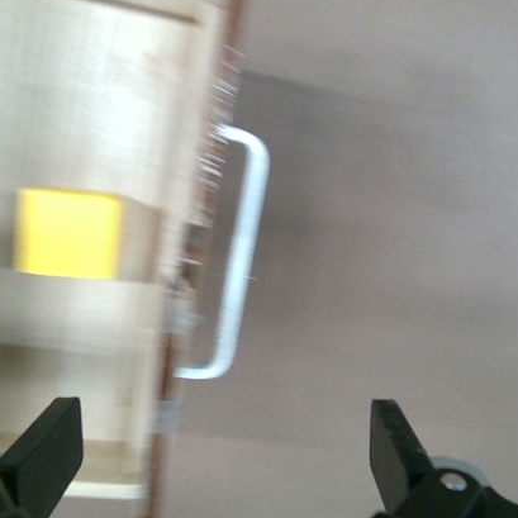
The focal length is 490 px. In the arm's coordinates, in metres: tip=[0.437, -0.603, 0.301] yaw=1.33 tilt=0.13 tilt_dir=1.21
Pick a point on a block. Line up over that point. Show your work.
Block: at (69, 234)
Spot straight below the gripper: (204, 274)
Error right in the image ≈ -0.081 m
Error up in the image ≈ 0.055 m
Image right, in the arm's axes = (cos(yaw), sin(yaw)) = (cos(1.33), sin(1.33)) = (0.238, 0.971)
Image up, in the arm's axes = (-sin(yaw), cos(yaw)) = (-0.971, 0.238)
Move = error right × image right + error up × image up = -0.081 × (0.238, 0.971) + 0.055 × (-0.971, 0.238) = (-0.073, -0.066) m
Goal = tip + move = (0.437, -0.603) + (-0.073, -0.066) = (0.364, -0.669) m
Length of the move = √((-0.073)² + (-0.066)²) = 0.098 m
Lined up before moving (within 0.02 m)? 0.098 ≥ 0.02, so no
